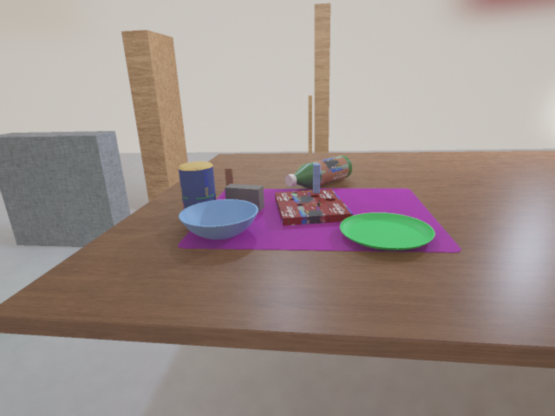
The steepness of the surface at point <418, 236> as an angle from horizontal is 1°.
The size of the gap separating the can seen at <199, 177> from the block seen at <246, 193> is 2.2 centimeters.
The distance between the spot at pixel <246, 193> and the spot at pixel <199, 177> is 11.0 centimeters.
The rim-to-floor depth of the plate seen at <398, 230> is 1.0 centimeters.
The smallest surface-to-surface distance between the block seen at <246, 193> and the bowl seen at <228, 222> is 5.3 centimeters.
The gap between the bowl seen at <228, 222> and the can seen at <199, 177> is 2.6 centimeters.
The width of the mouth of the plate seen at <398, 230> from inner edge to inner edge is 16.1 centimeters.
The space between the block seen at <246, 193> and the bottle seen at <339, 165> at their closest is 11.5 centimeters.
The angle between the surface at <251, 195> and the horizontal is 90°.
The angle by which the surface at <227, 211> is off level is 50°.
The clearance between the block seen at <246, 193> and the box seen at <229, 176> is 10.8 centimeters.
